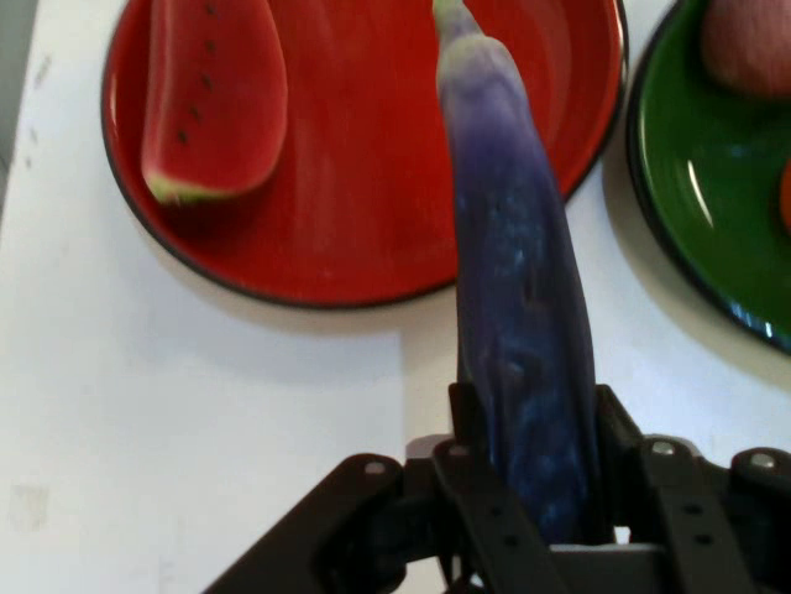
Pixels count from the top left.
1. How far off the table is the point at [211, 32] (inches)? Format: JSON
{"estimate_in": 2.3}
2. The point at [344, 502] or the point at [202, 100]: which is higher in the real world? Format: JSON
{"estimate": "point at [344, 502]"}
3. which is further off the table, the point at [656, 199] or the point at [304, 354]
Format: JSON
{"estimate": "point at [656, 199]"}
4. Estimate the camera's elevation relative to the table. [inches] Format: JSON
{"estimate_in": 13.1}
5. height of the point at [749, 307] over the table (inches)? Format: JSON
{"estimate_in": 0.8}
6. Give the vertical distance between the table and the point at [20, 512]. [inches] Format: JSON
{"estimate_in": 0.0}
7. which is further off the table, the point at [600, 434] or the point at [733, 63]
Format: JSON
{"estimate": "point at [600, 434]"}
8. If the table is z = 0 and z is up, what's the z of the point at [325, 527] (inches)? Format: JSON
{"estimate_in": 8.5}
